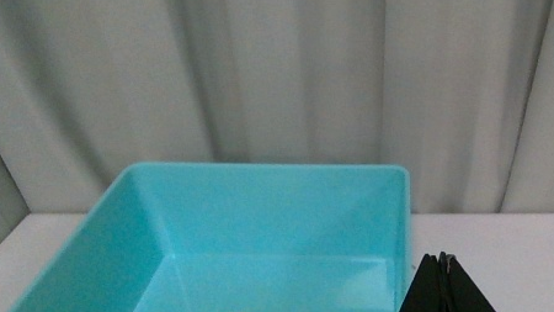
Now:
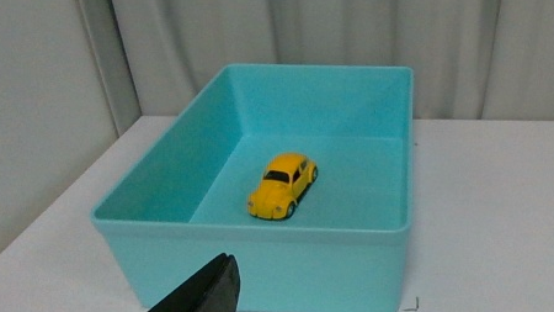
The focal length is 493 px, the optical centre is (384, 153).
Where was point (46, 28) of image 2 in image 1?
out of view
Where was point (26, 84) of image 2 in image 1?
out of view
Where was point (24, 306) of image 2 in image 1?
out of view
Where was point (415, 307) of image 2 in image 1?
out of view
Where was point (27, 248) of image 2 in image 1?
out of view
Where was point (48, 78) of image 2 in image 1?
out of view
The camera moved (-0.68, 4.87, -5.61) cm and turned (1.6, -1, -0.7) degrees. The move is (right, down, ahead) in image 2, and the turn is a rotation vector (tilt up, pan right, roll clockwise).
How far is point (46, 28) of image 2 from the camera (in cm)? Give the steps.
Same point in image 1: out of view, so can't triangulate
Estimated depth ≈ 52.7 cm
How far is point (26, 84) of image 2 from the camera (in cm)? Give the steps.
Same point in image 1: out of view, so can't triangulate
Estimated depth ≈ 50.5 cm
